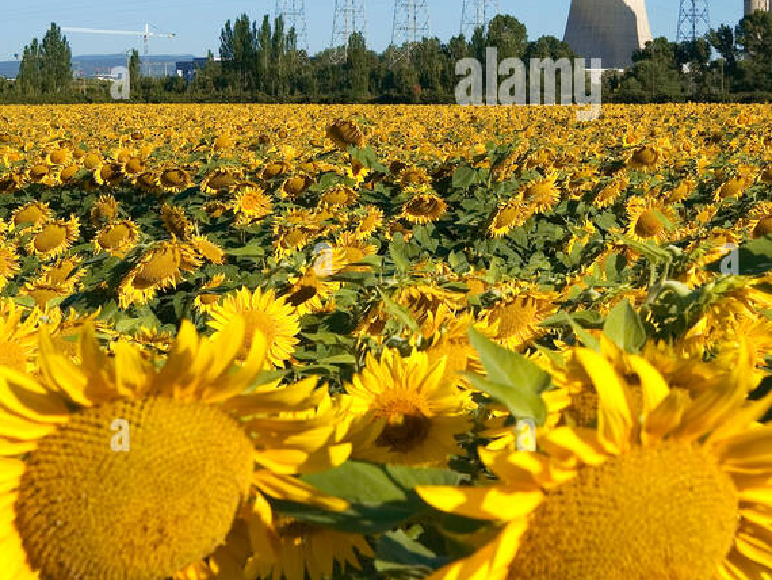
The camera is separated from the sunflower center disc seen at [133, 495] by 27.9 inches.
Edge to edge, the sunflower center disc seen at [133, 495] spans 5.5 inches.
The distance between the lens and the drooping sunflower seen at [626, 554] is 25.7 inches.
